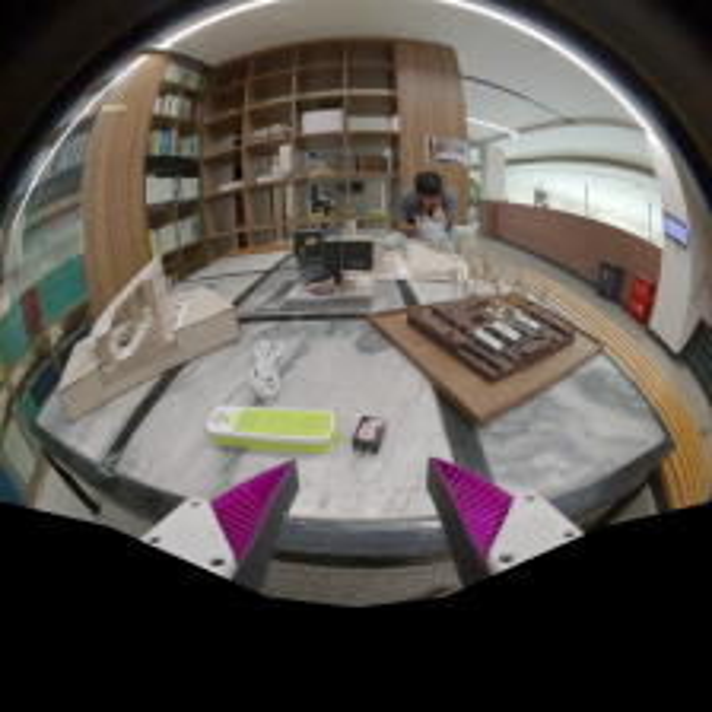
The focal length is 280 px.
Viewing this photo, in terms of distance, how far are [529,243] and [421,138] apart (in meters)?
4.29

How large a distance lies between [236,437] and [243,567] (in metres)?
0.34

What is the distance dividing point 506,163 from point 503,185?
3.242 ft

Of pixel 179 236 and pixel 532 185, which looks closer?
pixel 179 236

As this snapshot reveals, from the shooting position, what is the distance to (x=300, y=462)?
0.36m

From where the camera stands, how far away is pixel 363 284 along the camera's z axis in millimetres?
1001

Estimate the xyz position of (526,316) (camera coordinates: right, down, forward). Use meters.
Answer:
(0.473, -0.109, 0.668)

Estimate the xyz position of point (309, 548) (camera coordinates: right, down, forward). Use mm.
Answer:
(-51, 213, 249)

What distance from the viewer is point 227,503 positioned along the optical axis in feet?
0.33

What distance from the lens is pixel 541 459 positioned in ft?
1.07

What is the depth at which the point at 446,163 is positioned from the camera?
7.465ft

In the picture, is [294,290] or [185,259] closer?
[294,290]

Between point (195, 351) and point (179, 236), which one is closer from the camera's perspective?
point (195, 351)

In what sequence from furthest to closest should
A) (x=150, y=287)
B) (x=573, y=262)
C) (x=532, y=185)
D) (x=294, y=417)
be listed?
(x=532, y=185), (x=573, y=262), (x=150, y=287), (x=294, y=417)

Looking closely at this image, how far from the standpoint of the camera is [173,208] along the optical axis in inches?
78.88

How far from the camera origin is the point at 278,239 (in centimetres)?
309.7

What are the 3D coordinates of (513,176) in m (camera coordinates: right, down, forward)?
(4.314, -4.925, 5.484)

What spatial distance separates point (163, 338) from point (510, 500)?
67.9cm

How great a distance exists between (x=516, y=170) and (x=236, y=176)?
692.6cm

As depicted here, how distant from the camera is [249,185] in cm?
242.0

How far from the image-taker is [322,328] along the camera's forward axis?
0.71 metres

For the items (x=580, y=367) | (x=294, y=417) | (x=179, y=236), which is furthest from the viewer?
(x=179, y=236)

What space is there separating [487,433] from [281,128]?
3246mm
